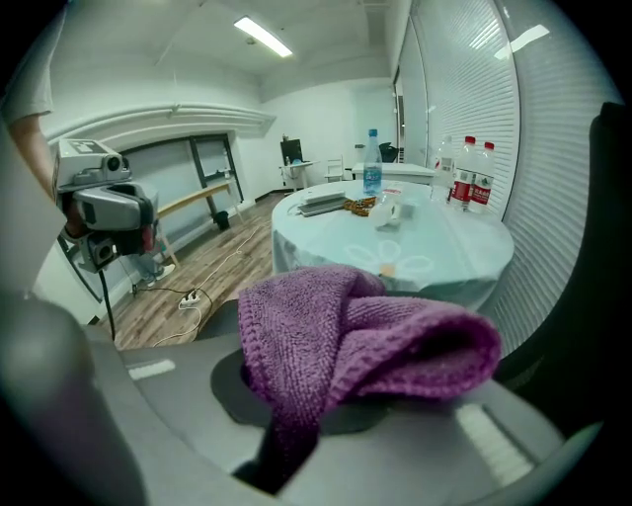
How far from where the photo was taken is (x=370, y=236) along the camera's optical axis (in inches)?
10.87

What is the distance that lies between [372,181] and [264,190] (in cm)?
397.7

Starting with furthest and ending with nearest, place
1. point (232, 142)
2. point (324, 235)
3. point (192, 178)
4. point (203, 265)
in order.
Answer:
point (232, 142) > point (192, 178) > point (203, 265) > point (324, 235)

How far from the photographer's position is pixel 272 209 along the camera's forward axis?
3.02 m

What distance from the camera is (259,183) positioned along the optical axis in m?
3.67

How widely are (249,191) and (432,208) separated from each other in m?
3.84

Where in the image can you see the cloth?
(355, 341)

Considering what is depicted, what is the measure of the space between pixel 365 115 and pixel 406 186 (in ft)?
10.03

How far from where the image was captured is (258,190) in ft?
12.16

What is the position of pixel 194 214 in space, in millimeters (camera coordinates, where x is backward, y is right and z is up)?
(-2375, -2259, 616)

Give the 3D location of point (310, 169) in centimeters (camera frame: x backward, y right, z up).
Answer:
(-349.4, -5.6, 194.9)

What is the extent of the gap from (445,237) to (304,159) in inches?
151.57

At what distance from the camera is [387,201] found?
0.31m

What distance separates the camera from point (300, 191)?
0.69m

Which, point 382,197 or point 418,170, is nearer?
point 382,197

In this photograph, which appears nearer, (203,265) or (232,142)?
(203,265)

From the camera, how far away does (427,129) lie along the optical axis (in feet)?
3.15

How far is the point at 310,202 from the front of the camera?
0.46 meters
